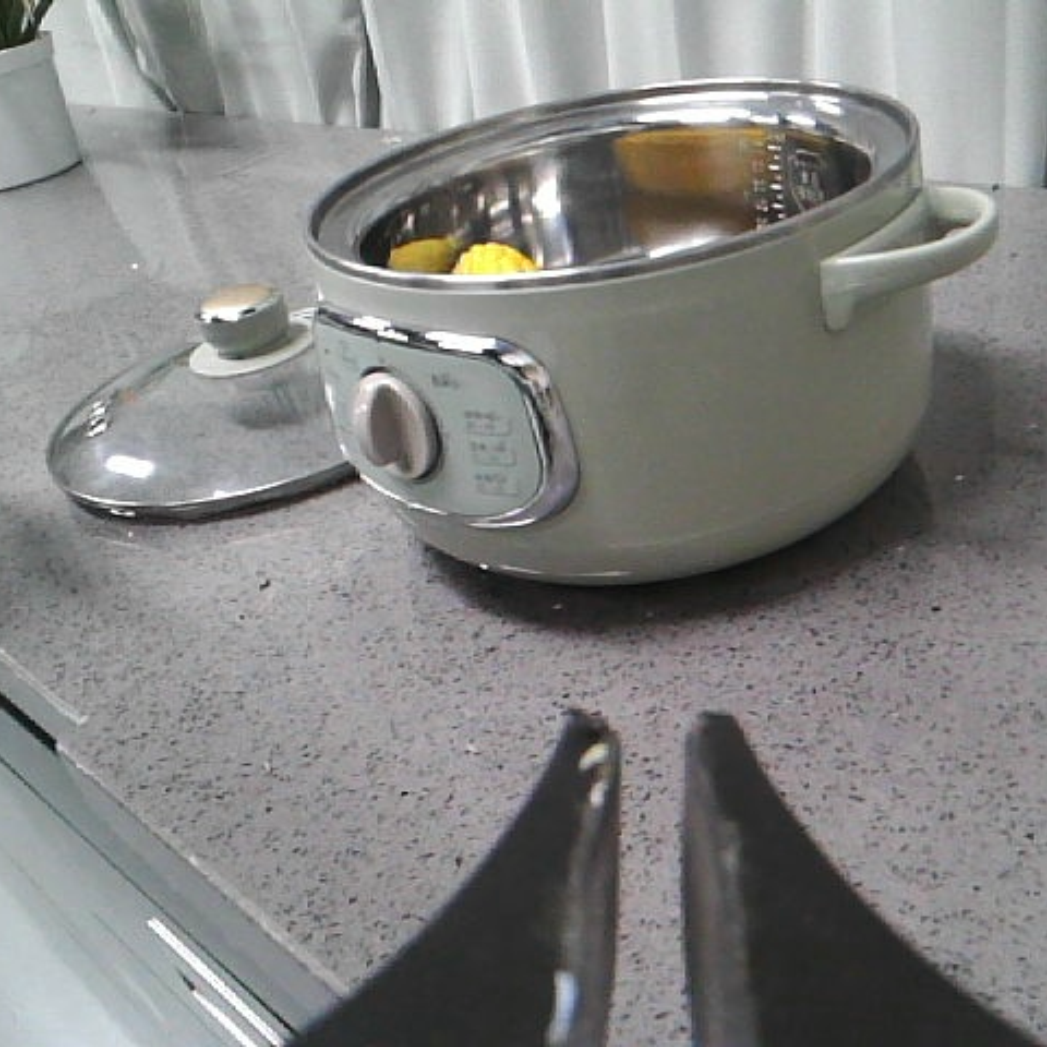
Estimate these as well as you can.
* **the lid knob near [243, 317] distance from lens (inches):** 22.1
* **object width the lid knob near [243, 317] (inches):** 1.8
